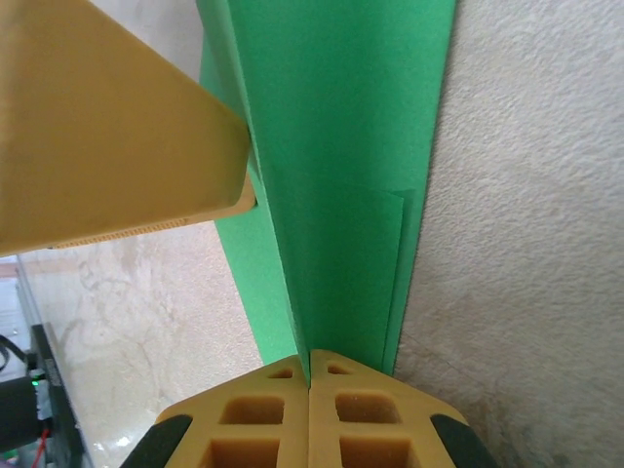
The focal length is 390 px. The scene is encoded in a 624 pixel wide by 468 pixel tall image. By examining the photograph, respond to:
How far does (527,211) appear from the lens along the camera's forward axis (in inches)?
2.44

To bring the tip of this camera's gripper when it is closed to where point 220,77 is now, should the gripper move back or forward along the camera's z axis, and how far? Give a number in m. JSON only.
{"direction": "forward", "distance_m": 0.033}

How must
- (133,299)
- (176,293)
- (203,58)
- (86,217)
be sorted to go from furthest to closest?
(133,299) > (176,293) > (203,58) > (86,217)

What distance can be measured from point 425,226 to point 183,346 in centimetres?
12.3

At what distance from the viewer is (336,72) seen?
83 mm

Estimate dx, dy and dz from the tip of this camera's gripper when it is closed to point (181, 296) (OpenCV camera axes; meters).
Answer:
(-0.054, -0.007, 0.065)

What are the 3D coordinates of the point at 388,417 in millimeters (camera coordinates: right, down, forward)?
(15, 35, 71)

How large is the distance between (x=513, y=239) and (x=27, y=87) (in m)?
0.071

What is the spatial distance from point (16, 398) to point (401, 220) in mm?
424

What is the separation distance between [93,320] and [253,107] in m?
0.238

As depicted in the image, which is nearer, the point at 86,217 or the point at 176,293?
the point at 86,217

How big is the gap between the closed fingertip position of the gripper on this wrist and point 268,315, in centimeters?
2.6

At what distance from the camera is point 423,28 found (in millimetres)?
71

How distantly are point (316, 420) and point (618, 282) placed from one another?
0.049 meters

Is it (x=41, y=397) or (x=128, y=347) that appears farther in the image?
(x=41, y=397)

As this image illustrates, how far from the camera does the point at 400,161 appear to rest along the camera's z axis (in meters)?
0.076

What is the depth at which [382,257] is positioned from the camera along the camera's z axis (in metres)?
0.080

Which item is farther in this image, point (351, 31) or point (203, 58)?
point (203, 58)

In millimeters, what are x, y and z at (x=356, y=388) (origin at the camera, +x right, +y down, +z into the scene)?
(9, 30, 72)

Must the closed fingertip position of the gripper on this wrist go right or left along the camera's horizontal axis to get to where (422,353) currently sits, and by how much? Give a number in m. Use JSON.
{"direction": "right", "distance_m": 0.022}

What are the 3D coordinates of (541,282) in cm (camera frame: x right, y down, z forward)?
(3.7, 0.8, 6.1)

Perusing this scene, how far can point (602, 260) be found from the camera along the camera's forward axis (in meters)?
0.055

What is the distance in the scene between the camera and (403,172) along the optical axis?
0.249 ft

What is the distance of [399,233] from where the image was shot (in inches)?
3.05

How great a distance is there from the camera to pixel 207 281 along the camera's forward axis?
0.142 m

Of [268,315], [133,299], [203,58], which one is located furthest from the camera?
[133,299]
